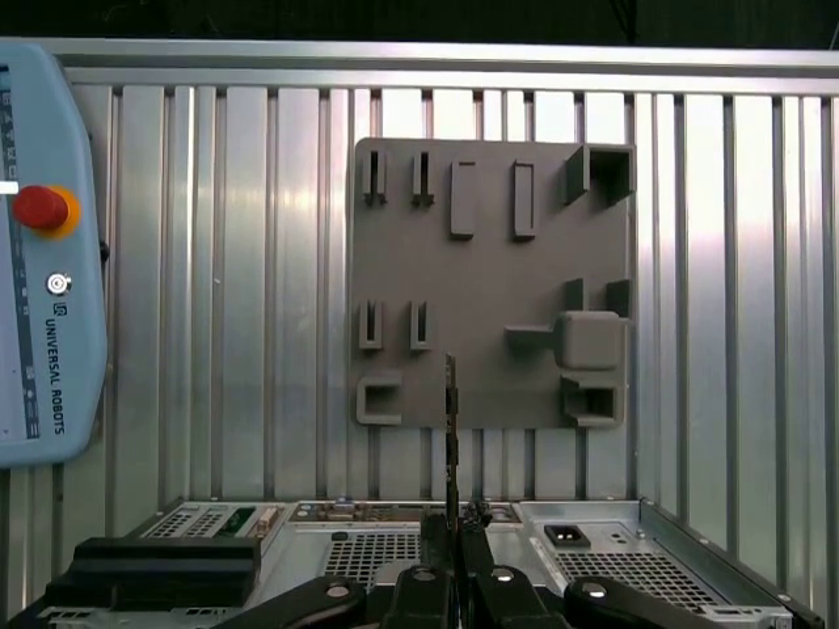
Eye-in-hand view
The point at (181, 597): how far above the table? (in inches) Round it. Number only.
6

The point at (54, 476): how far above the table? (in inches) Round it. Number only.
0

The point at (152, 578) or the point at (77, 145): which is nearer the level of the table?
point at (77, 145)

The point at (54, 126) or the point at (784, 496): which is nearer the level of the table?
point at (784, 496)

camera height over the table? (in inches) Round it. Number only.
15

